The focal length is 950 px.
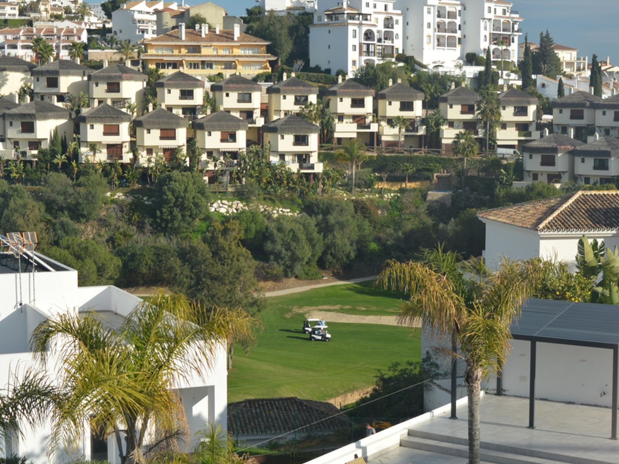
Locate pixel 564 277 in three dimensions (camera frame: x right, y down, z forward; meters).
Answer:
(7.11, 1.27, 26.29)

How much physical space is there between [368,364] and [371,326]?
33.9 feet

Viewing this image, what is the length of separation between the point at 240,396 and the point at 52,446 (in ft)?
75.2

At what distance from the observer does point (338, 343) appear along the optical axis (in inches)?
1957

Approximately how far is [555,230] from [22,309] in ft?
63.5

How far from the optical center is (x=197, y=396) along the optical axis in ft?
75.9

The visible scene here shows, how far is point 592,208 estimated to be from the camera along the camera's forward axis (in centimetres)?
3706

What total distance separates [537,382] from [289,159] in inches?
2302

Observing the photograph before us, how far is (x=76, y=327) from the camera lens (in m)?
14.3

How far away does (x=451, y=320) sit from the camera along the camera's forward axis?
16.0 meters

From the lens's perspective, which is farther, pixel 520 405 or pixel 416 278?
pixel 520 405

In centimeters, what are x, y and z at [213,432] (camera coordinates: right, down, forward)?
(-148, 308, 1454)

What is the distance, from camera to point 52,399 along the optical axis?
13412mm

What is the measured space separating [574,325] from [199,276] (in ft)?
109

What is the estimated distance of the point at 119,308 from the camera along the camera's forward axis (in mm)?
27900

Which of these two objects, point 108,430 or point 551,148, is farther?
point 551,148

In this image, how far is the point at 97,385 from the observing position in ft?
42.1

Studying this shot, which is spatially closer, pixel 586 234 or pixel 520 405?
pixel 520 405

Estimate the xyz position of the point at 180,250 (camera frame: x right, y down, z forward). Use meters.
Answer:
(-8.20, 1.20, 60.57)

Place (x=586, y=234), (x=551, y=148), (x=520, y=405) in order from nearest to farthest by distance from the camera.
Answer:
(x=520, y=405) → (x=586, y=234) → (x=551, y=148)

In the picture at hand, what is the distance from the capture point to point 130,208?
6861cm

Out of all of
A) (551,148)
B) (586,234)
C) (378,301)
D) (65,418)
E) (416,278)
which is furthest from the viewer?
(551,148)

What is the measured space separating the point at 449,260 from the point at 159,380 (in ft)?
19.5
